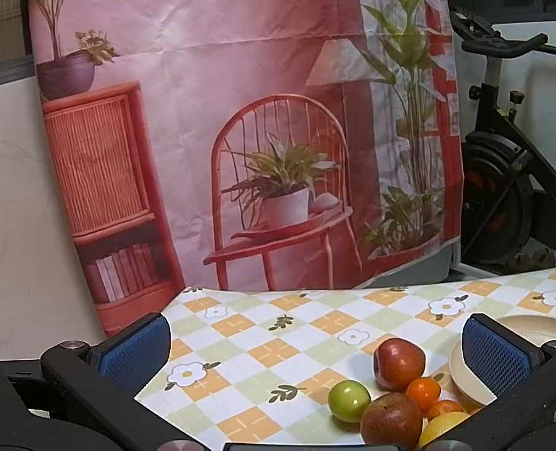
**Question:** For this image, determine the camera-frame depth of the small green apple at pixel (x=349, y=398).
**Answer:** Measured from the camera, the small green apple at pixel (x=349, y=398) is 45.4 cm away.

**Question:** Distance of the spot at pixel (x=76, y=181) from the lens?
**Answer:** From the viewpoint of this photo, the spot at pixel (x=76, y=181) is 88.4 cm away.

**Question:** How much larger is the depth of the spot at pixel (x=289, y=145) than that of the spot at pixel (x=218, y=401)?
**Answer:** The range offset of the spot at pixel (x=289, y=145) beyond the spot at pixel (x=218, y=401) is 61.0 cm.

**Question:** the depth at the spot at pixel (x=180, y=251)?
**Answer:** The spot at pixel (x=180, y=251) lies at roughly 104.4 cm from the camera.

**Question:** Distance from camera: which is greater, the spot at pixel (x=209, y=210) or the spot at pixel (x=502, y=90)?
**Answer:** Between the spot at pixel (x=209, y=210) and the spot at pixel (x=502, y=90), the object deeper in the scene is the spot at pixel (x=502, y=90).

